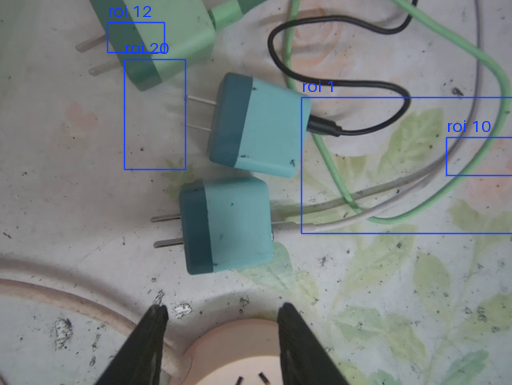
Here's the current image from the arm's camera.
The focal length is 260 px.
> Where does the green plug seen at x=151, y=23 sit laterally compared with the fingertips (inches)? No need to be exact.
1 in left
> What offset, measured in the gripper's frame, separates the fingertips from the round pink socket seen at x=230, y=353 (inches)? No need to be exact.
0 in right, 2 in down, 1 in forward
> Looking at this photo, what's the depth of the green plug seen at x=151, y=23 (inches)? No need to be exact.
4 in
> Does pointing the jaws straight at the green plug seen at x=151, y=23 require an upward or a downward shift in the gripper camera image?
up
